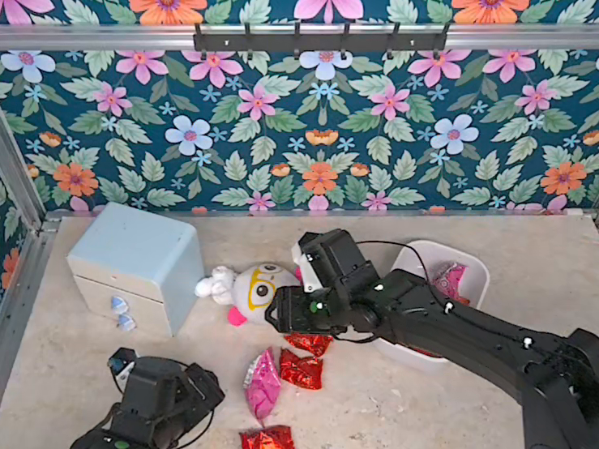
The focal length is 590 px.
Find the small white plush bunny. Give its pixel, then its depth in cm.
(217, 284), 105.7 cm
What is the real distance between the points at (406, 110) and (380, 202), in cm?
22.5
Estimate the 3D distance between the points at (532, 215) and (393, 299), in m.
0.703
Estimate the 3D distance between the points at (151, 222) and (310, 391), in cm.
38.3
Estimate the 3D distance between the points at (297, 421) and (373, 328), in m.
0.318
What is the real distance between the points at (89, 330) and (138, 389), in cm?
42.6
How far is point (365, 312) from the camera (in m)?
0.690
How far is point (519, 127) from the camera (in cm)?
111.1
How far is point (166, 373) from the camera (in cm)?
69.2
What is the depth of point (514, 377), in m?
0.545
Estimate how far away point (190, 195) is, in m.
1.224
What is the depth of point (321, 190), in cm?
121.5
